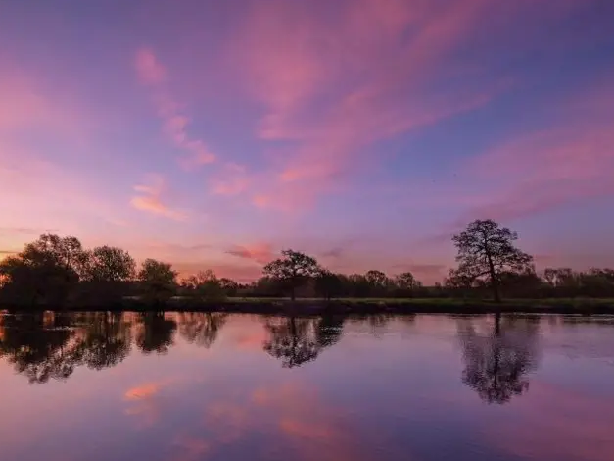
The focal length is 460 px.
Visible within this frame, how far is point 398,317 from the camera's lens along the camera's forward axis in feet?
210

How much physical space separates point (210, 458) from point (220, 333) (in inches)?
1261

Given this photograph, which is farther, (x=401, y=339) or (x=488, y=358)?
(x=401, y=339)

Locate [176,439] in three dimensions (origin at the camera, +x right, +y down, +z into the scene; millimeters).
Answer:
(-3646, 5864, 12740)

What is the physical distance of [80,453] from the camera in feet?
38.9

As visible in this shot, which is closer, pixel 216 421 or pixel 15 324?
pixel 216 421

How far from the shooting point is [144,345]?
110 ft

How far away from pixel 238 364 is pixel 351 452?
1473 centimetres

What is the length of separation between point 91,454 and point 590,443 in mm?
13496

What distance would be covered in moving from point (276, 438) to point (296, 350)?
18.3m

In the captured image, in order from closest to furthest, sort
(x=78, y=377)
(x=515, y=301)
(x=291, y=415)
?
1. (x=291, y=415)
2. (x=78, y=377)
3. (x=515, y=301)

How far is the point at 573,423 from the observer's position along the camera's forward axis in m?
14.6

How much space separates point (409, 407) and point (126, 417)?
9647 mm

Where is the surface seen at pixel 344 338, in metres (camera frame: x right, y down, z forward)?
(3.03, 8.84, 37.07)

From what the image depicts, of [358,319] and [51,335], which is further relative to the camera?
[358,319]

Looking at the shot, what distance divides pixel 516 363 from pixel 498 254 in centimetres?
5089

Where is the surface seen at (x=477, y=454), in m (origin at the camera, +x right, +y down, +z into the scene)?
(4.34, 5.71, 11.62)

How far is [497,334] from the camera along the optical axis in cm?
3799

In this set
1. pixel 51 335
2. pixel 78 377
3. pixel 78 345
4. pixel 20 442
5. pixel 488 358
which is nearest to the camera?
pixel 20 442

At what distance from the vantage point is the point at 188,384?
20126 mm

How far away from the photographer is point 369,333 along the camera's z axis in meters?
40.8

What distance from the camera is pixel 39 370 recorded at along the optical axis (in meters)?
23.5

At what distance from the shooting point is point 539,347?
30364mm
